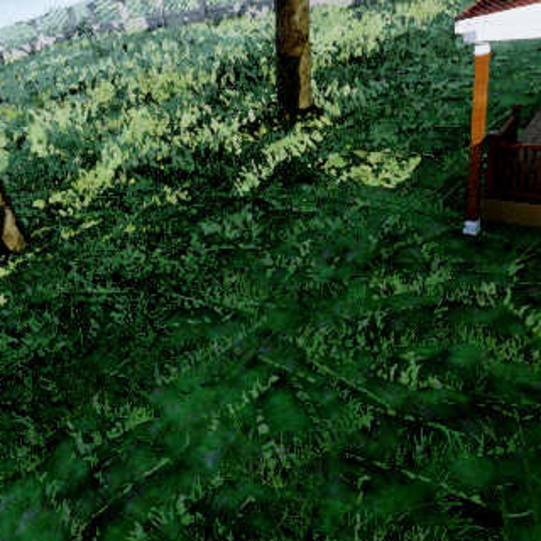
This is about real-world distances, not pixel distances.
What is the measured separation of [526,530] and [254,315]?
4.11 meters

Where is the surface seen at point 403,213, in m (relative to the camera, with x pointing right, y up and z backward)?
(2.19, 0.99, -9.92)

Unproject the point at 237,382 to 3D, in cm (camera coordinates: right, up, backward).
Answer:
(-47, -143, -691)

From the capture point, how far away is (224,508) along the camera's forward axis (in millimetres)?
5458

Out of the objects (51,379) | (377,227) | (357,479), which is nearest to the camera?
(357,479)

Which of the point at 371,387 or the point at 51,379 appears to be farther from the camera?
the point at 51,379

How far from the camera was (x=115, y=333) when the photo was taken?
7.69m

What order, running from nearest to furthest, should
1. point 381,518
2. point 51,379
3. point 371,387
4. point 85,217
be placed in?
point 381,518
point 371,387
point 51,379
point 85,217

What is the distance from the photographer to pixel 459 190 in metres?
10.3

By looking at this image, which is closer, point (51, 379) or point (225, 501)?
point (225, 501)

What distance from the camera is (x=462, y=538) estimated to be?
5.02 m

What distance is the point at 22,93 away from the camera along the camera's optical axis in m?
23.1

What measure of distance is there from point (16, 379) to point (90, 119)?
12715 millimetres

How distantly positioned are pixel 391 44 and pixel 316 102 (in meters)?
4.19

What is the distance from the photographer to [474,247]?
8775 mm

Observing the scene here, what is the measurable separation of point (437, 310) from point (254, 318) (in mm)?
2394

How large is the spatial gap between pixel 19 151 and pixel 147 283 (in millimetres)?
10787

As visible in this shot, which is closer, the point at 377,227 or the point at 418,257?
the point at 418,257

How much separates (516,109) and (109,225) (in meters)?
7.56

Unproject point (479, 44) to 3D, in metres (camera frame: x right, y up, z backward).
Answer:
(2.61, 2.93, -7.59)

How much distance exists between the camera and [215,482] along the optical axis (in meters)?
5.67

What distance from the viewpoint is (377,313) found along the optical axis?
7.71 m

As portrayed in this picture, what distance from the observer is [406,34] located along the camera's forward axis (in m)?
19.5
